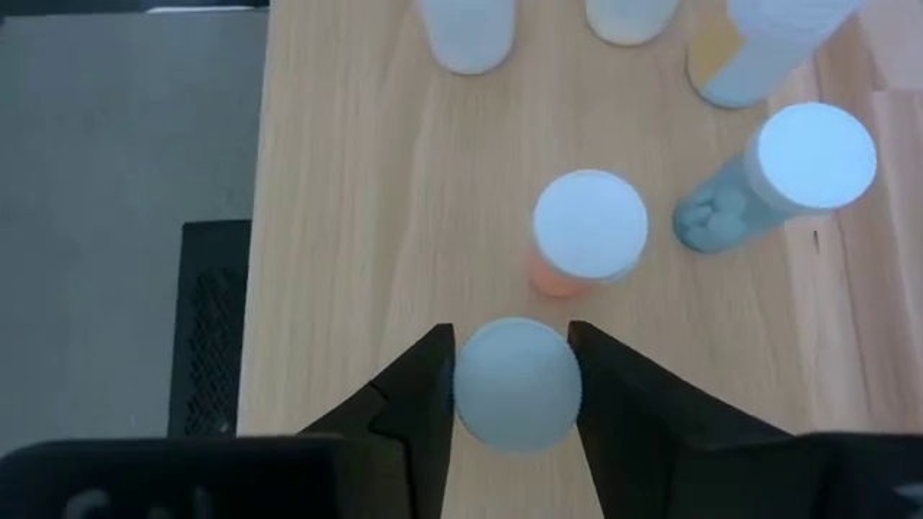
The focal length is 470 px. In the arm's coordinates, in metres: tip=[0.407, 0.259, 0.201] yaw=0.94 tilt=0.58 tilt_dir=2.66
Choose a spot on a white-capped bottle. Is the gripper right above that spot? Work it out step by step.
White-capped bottle: pixel (515, 382)
Where the gripper would land: (509, 345)
Offset right in the picture ≈ 0.001 m
Offset up in the picture ≈ -0.008 m
Picture right, in the arm's axes = (cos(yaw), sin(yaw)) = (cos(0.94), sin(0.94)) = (0.590, 0.808)
Picture up, in the arm's axes = (-sin(yaw), cos(yaw)) = (-0.808, 0.590)
Move = offset right · picture right + offset up · picture up = 0.001 · (0.590, 0.808) + (-0.008) · (-0.808, 0.590) = (0.007, -0.004) m
Target = tip + move = (0.407, 0.259) + (0.007, -0.004) = (0.414, 0.255) m
Distance to move = √(0.007² + (-0.004)²) = 0.008 m
Lined up (within 0.02 m)? 0.008 < 0.02, so yes
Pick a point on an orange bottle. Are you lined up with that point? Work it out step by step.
Orange bottle: pixel (586, 229)
Where the gripper would land: (509, 345)
Offset right in the picture ≈ 0.018 m
Offset up in the picture ≈ 0.025 m
Picture right, in the arm's axes = (cos(yaw), sin(yaw)) = (cos(0.94), sin(0.94)) = (0.590, 0.808)
Picture up, in the arm's axes = (-sin(yaw), cos(yaw)) = (-0.808, 0.590)
Move = offset right · picture right + offset up · picture up = 0.018 · (0.590, 0.808) + 0.025 · (-0.808, 0.590) = (-0.010, 0.029) m
Target = tip + move = (0.407, 0.259) + (-0.010, 0.029) = (0.397, 0.288) m
Distance to move = √((-0.010)² + 0.029²) = 0.031 m
Lined up (within 0.02 m)? 0.031 ≥ 0.02, so no
